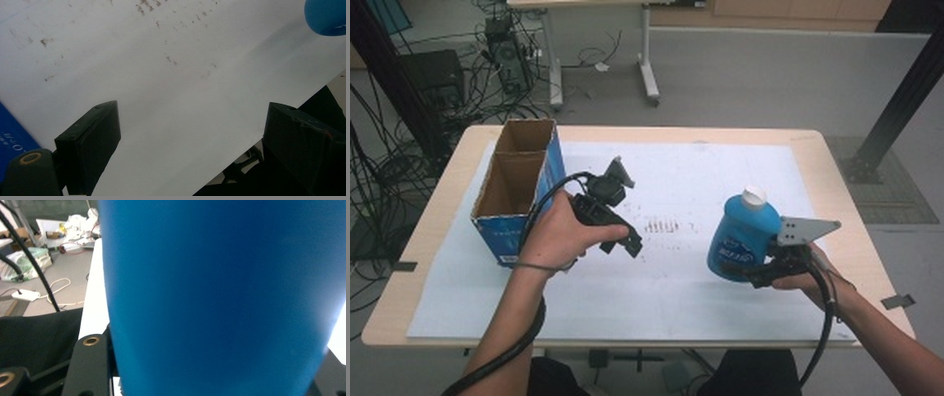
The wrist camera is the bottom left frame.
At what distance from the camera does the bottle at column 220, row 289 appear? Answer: 44 millimeters.
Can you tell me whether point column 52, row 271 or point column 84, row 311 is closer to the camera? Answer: Point column 84, row 311.
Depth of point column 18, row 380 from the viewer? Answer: 64 millimeters.
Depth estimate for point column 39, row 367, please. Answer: 315 millimeters.
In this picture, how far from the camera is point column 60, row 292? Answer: 1581 millimeters.
